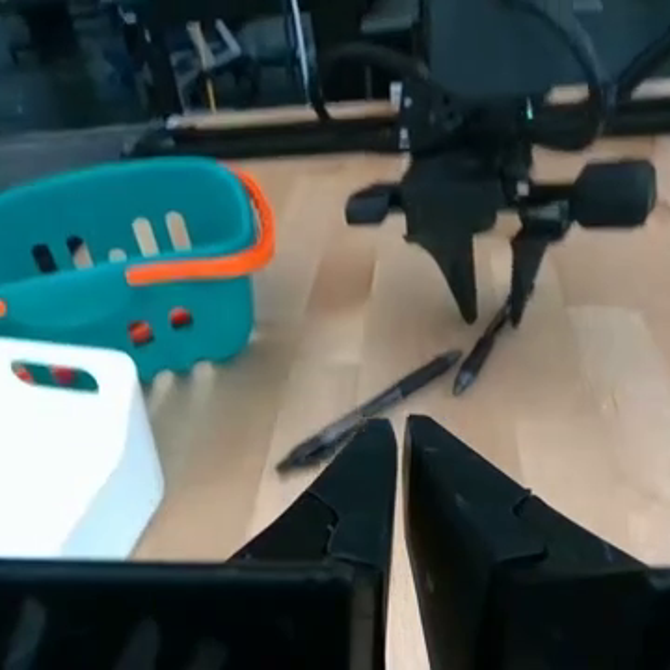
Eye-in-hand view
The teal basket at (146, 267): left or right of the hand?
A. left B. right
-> A
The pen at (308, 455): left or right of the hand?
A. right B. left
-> B
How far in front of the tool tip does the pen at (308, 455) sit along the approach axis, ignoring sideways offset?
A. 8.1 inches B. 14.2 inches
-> A
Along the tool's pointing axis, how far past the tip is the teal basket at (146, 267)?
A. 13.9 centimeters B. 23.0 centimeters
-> B
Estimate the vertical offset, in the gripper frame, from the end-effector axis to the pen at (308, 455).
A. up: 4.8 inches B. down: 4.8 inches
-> B
